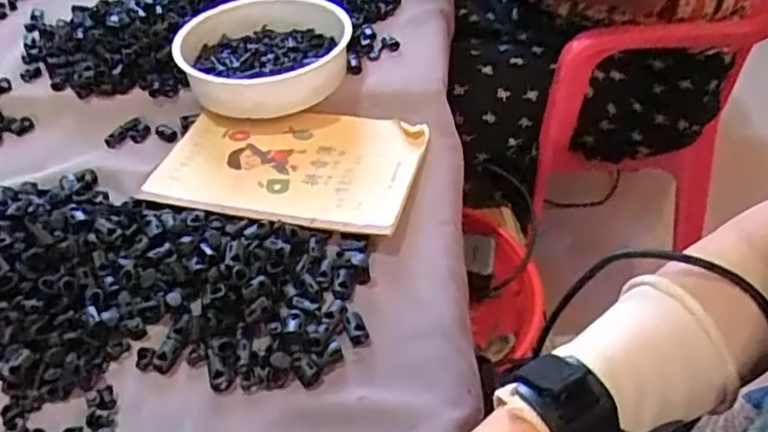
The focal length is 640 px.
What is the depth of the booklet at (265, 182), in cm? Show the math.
Edge pixels: (170, 151), (412, 186)
True size ≈ 20.2 cm
Size in the image = √((412 − 170)² + (186 − 151)²) = 245 px
Distance from the camera = focal length × true size / size in the image = 640 × 20.2 / 245 = 52.8 cm
